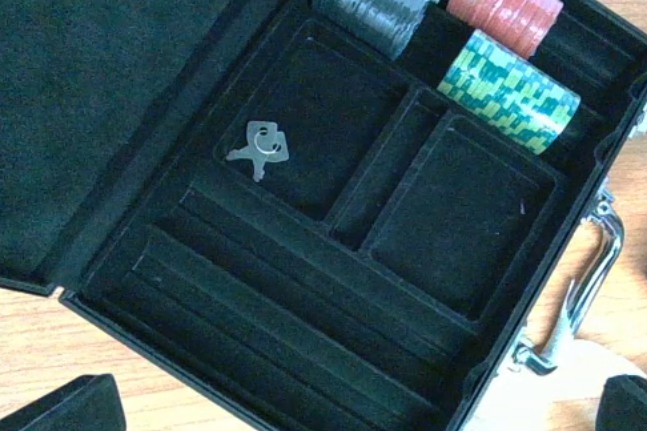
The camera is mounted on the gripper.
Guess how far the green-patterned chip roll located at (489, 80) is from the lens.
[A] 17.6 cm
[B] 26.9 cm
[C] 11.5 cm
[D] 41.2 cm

B

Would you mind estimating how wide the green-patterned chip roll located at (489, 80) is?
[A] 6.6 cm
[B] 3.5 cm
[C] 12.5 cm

B

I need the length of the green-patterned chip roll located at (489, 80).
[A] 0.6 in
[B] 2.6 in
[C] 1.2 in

B

